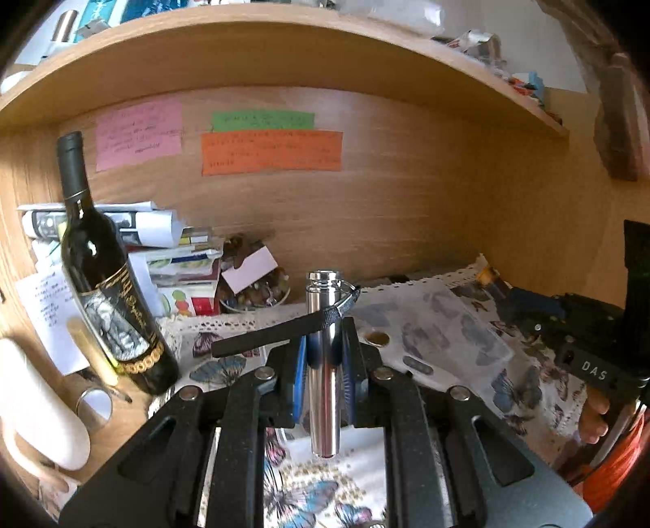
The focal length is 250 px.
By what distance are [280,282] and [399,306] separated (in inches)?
7.63

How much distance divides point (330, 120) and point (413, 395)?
0.357 m

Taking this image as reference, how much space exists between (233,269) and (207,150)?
0.168 m

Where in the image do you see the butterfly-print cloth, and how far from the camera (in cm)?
[443, 337], 32.8 cm

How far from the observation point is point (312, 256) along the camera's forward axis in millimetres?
419

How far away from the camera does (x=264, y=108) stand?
0.285 m

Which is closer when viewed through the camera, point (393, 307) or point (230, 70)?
point (230, 70)

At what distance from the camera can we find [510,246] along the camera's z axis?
38.3 centimetres

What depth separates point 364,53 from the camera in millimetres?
141

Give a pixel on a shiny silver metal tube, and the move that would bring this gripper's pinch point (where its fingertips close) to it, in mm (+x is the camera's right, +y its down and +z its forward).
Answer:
(323,365), offset (-1, 11, -27)

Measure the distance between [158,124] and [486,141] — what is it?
1.886ft

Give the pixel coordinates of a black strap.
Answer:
[268,334]

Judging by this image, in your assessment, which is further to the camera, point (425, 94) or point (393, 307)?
point (393, 307)

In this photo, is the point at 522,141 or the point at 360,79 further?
the point at 522,141

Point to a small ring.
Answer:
(96, 406)

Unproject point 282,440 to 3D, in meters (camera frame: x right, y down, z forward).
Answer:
(-0.042, 0.171, 0.195)

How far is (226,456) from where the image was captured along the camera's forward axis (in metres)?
0.042

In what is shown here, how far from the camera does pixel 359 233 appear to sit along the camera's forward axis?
1.408ft

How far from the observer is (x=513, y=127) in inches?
11.82

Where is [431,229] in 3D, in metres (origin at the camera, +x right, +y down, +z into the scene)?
(0.218, -0.068, 0.478)

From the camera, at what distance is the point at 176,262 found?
0.242 metres

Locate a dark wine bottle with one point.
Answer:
(105, 284)
